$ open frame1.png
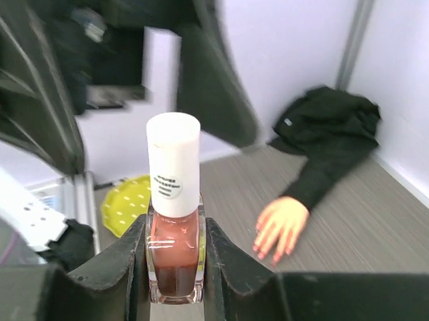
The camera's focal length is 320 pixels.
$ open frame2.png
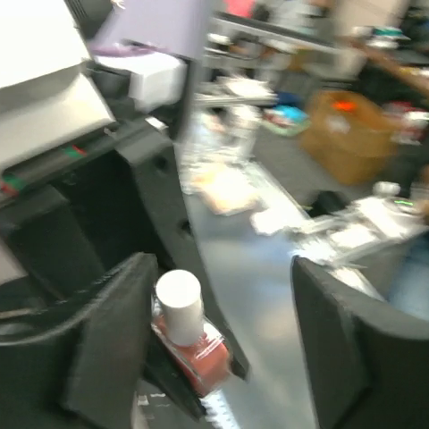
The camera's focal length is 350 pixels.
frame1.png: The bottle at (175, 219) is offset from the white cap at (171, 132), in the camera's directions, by 0.1 centimetres to the right, 2.6 centimetres down and 1.5 centimetres forward.
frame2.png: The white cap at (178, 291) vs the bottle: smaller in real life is the white cap.
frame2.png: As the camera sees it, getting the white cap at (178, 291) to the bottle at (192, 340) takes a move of 0.4 centimetres to the right, 2.2 centimetres down and 1.2 centimetres forward.
